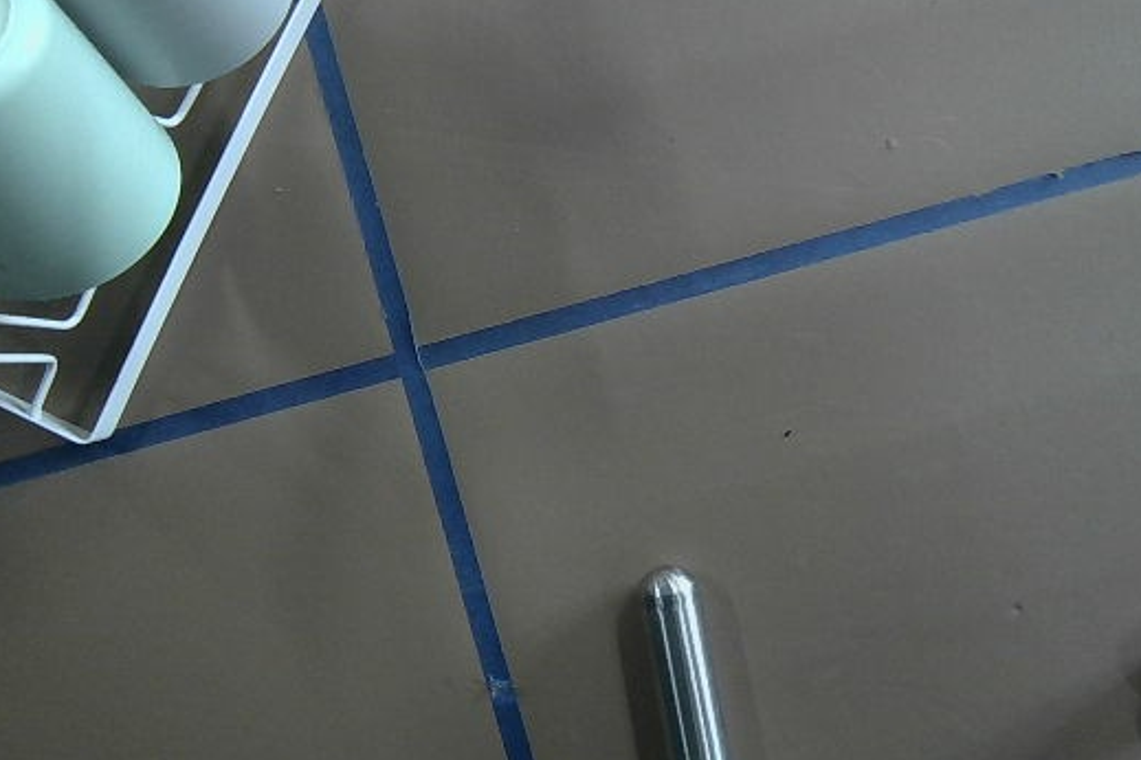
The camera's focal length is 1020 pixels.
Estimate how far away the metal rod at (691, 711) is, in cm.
38.5
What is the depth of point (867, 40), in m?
0.402
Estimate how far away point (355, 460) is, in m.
0.401
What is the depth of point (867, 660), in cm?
40.4
